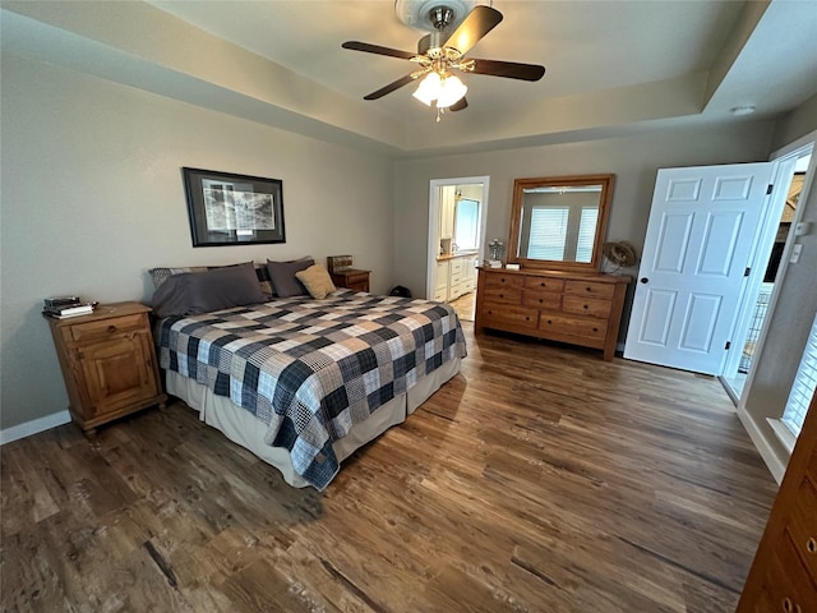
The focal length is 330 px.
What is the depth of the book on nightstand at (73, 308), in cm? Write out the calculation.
Endpoints: (43, 309), (98, 303)
Actual span ≈ 35.7 cm
Apparent span = √((98 − 43)² + (309 − 303)²) = 55 px
Distance = focal length × actual span ÷ apparent span = 330 × 35.7 ÷ 55 = 214.2 cm
